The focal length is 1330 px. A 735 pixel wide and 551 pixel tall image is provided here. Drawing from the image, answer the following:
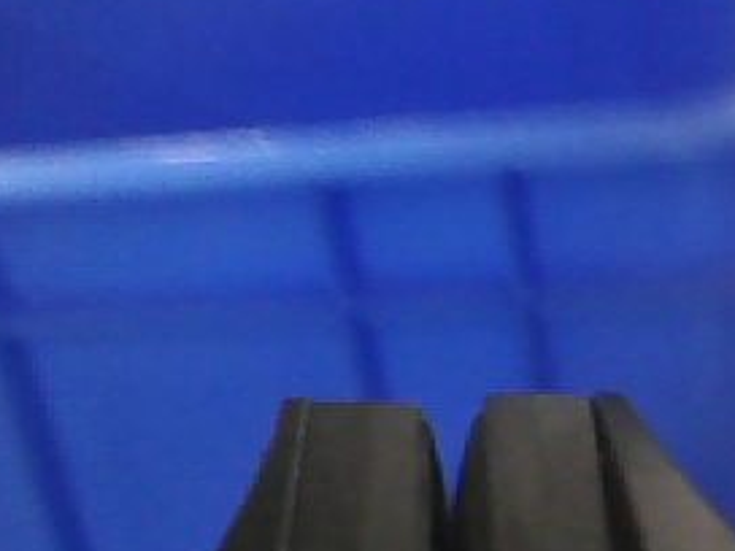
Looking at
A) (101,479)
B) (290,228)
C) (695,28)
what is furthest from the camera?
(695,28)

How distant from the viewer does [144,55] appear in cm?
54.5

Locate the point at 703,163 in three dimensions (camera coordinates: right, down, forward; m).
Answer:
(0.049, -0.016, 0.191)

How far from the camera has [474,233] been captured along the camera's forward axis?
0.664 ft

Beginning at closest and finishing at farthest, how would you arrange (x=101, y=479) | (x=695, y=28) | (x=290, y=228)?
(x=290, y=228), (x=101, y=479), (x=695, y=28)

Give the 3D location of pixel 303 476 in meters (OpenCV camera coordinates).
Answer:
(-0.005, 0.014, 0.099)

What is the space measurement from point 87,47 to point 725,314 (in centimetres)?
39.6

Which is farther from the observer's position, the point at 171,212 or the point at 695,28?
the point at 695,28

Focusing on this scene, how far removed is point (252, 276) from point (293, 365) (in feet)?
0.060

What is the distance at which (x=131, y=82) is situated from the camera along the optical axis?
0.553m

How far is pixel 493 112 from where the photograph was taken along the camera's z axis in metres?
0.524

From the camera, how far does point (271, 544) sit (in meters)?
0.092

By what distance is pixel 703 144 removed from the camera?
190 mm

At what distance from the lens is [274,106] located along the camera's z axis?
54.3cm

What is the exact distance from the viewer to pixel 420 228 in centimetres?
20.3

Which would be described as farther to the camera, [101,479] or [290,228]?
[101,479]

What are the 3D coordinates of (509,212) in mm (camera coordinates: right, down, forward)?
(21, -10, 199)

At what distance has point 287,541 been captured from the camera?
0.092m

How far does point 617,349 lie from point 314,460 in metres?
0.117

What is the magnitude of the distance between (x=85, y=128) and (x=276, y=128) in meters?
0.085

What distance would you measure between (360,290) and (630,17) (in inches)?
12.16
